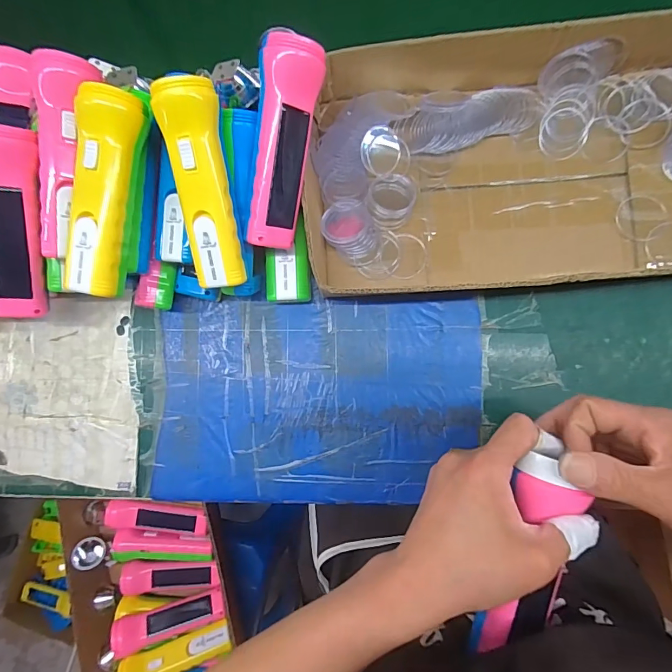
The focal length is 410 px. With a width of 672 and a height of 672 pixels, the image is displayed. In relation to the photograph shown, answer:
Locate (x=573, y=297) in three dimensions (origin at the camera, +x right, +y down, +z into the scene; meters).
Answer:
(0.228, -0.037, 0.394)

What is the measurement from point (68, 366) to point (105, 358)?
4.0cm

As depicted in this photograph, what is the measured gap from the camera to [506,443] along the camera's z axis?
26.2 cm

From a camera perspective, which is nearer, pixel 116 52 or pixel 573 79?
pixel 573 79

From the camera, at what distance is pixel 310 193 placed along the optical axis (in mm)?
369

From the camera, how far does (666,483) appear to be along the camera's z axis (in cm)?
23.1

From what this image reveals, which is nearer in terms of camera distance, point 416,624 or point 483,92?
point 416,624

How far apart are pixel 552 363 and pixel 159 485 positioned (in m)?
0.405

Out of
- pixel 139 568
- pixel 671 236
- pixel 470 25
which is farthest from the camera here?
pixel 470 25

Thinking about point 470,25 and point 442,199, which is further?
point 470,25

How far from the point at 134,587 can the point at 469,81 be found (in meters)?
0.814

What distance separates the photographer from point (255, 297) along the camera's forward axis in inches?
16.55

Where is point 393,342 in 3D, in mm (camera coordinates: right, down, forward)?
(57, 6, 406)

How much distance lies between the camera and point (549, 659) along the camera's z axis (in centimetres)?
23.6

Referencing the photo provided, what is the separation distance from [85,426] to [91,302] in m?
0.127

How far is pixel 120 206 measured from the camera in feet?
1.069

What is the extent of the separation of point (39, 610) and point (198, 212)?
1.196 m

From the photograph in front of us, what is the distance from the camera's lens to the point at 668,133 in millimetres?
388

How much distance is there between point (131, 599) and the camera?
0.637m

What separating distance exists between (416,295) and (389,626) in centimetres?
27.5

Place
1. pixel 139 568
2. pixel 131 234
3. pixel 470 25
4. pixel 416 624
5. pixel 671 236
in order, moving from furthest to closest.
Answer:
1. pixel 470 25
2. pixel 139 568
3. pixel 671 236
4. pixel 131 234
5. pixel 416 624

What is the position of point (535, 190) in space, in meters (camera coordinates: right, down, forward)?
(0.197, -0.143, 0.406)

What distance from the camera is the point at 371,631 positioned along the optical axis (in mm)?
237
